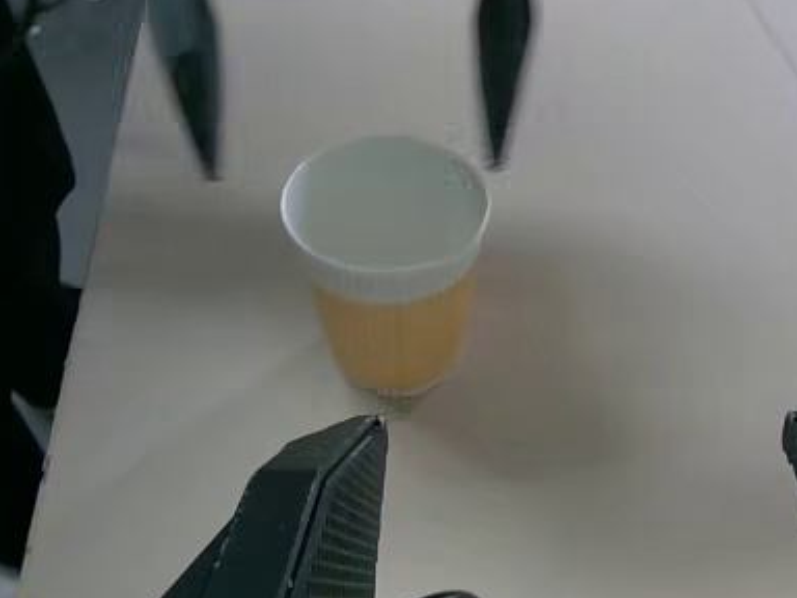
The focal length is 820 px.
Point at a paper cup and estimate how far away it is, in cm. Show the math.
Pixel: (382, 214)
Edges: (359, 140), (447, 373)
Size in pixels = √((447 - 359)² + (373 - 140)²) = 249 px
True size ≈ 9.4 cm
Distance = focal length · true size / size in pixels = 820 · 9.4 / 249 = 31.0 cm
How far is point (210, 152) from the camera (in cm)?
21.5
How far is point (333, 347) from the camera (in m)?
0.311
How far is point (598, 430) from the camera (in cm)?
32.8
